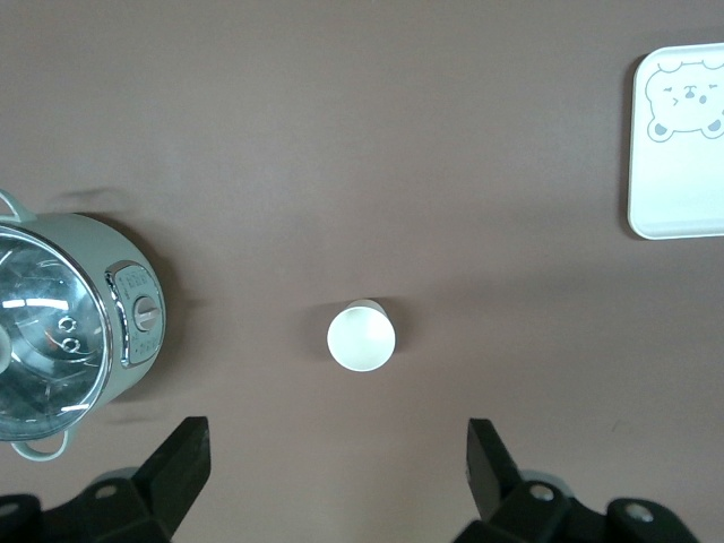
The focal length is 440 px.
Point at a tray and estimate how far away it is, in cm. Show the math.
Location: (677, 119)
Endpoints: (676, 46), (676, 236)
Apparent size = 236 - 46 = 190 px
Real size ≈ 22.1 cm
Depth = focal length × real size / apparent size = 440 × 22.1 / 190 = 51.2 cm
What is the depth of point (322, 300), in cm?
57.9
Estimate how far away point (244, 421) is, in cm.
61.3
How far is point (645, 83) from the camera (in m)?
0.513
